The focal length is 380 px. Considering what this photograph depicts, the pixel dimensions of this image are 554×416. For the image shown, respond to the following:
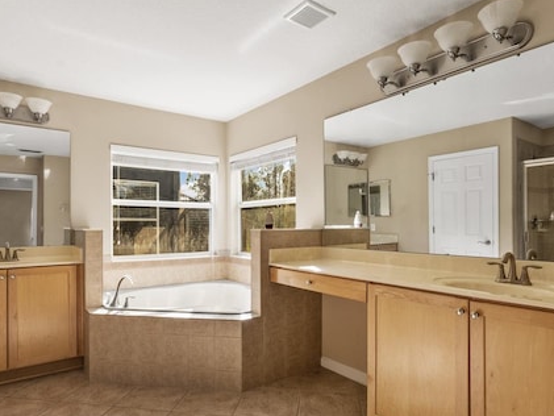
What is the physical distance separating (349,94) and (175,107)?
1829 mm

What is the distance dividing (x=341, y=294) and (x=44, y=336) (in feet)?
7.43

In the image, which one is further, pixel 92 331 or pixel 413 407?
pixel 92 331

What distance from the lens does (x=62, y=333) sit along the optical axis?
2867mm

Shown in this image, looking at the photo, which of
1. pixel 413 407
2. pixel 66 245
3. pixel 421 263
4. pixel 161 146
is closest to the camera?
pixel 413 407

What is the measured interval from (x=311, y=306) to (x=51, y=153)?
257 cm

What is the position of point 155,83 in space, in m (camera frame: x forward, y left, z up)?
(3.24, 1.02, 1.04)

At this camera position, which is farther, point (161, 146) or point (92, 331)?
point (161, 146)

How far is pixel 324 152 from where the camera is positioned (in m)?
3.10

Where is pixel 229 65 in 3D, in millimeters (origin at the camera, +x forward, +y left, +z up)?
(2904, 359, 1064)

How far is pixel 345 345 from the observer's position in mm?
2829

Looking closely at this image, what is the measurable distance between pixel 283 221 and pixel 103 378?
2046mm

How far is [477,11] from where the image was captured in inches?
84.6

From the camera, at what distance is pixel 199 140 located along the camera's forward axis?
164 inches

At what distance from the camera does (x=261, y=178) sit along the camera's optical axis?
4.07 metres

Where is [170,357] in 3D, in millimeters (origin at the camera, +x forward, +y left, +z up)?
(2611, 749, -1049)

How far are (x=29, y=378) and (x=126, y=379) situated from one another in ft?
2.56

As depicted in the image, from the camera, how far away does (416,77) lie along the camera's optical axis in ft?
7.96

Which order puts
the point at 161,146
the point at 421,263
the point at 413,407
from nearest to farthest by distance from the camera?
the point at 413,407
the point at 421,263
the point at 161,146

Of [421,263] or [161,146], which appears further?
[161,146]

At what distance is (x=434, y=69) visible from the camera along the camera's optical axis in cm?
235

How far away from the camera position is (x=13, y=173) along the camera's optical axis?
10.3 feet

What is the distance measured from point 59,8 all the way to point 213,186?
7.76 feet
